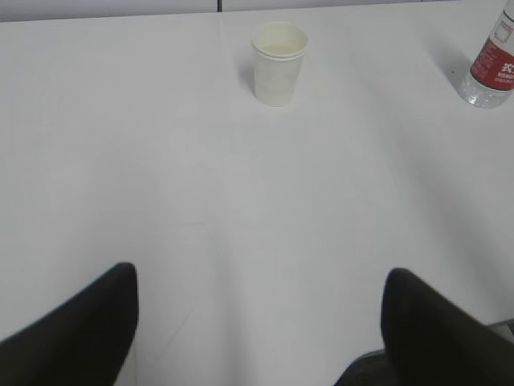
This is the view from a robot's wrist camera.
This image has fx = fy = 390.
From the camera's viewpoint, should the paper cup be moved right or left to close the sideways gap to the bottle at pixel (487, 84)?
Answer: Right.
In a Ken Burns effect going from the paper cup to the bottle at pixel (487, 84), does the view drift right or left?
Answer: Right.
